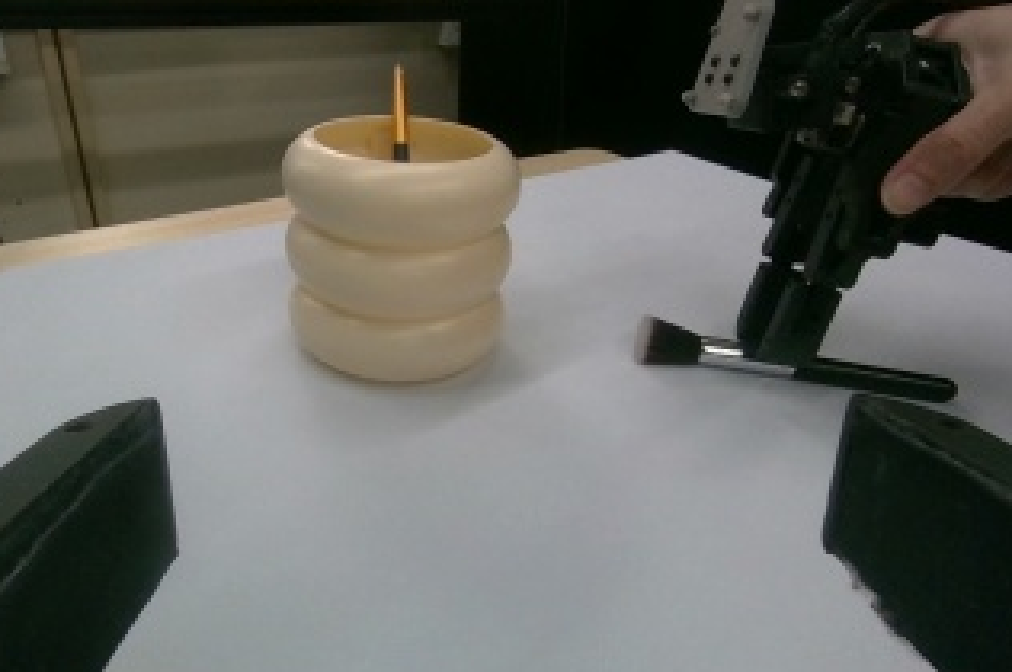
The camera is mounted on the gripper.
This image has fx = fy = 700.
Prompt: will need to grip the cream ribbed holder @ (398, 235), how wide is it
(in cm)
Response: approx. 9.7 centimetres

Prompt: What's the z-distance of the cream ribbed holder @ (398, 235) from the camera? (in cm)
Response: approx. 27.0 centimetres

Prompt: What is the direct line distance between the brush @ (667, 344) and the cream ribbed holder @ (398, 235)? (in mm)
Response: approx. 150 millimetres

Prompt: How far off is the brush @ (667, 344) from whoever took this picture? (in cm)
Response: approx. 33.8 centimetres

